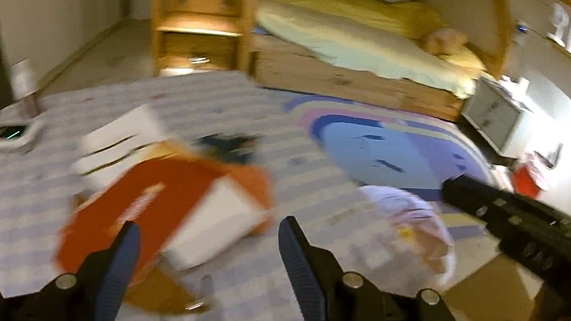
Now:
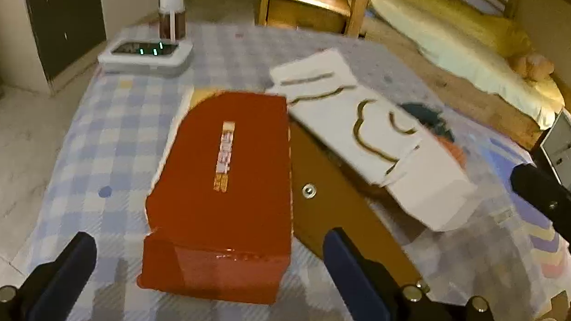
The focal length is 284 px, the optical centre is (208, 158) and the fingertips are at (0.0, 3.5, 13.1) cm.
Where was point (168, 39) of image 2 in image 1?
[27, 118]
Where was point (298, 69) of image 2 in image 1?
[103, 136]
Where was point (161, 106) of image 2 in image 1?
[13, 182]
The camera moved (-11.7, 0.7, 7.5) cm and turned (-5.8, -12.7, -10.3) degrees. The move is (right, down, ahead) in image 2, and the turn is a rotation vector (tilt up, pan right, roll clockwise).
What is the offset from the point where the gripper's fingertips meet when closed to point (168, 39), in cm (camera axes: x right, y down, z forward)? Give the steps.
Same point in image 1: (27, 118)
Lens distortion: too large to triangulate
Depth ~ 32.1 cm
Right of the camera ~ -4.9 cm
Down from the camera ~ -14.5 cm
From the fingertips = (right, down, depth) - fingertips = (-4.9, -14.5, 32.1) - (0.0, 3.5, 13.1) = (-4.9, -18.0, 19.0) cm
Between the fingers? no
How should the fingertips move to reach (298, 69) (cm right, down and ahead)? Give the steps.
Same point in image 1: (103, 136)
Lens distortion: too large to triangulate
Depth ~ 23.9 cm
Right of the camera ~ 8.1 cm
Down from the camera ~ -8.0 cm
From the fingertips = (right, down, depth) - fingertips = (8.1, -8.0, 23.9) - (0.0, 3.5, 13.1) = (8.1, -11.5, 10.8) cm
Between the fingers? no
